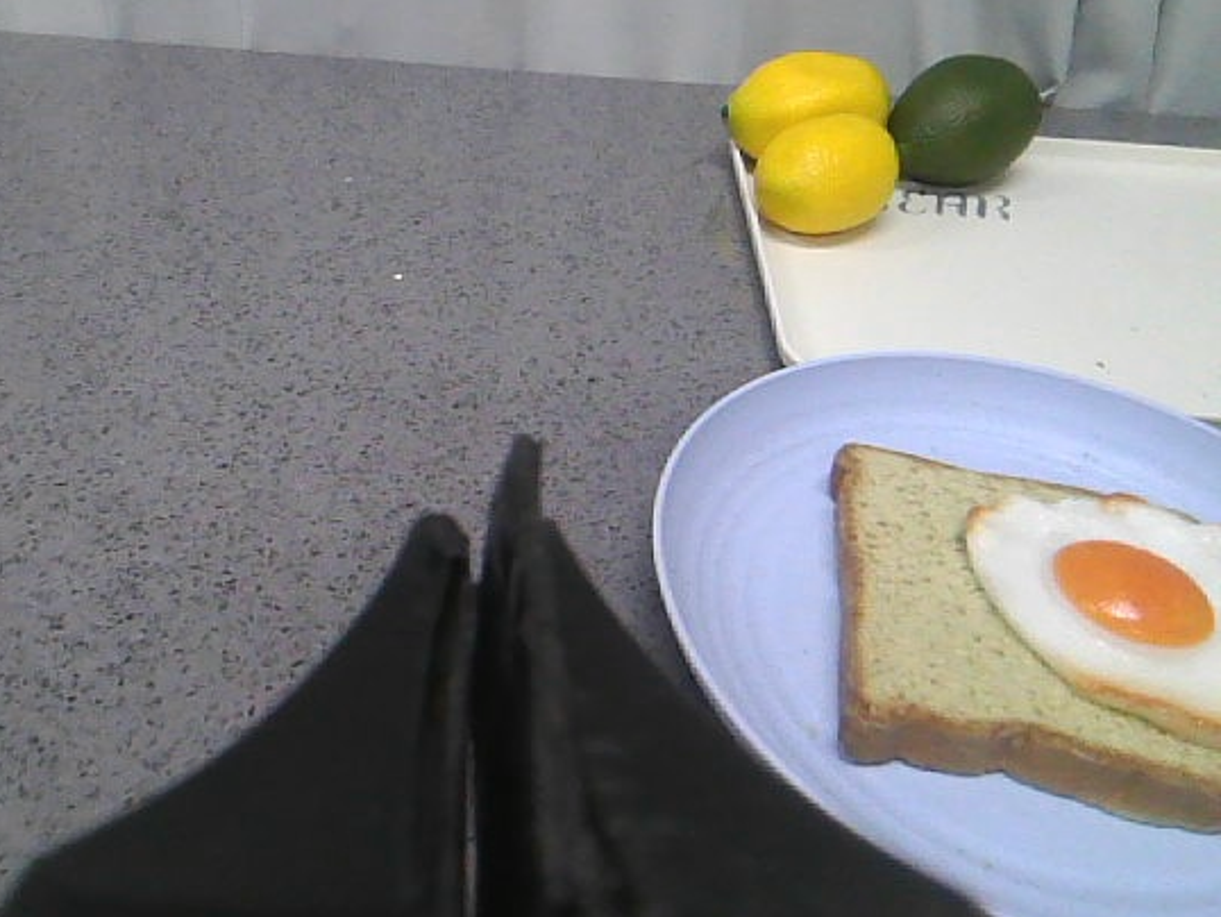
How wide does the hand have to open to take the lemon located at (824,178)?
6.6 cm
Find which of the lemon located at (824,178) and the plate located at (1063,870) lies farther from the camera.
the lemon
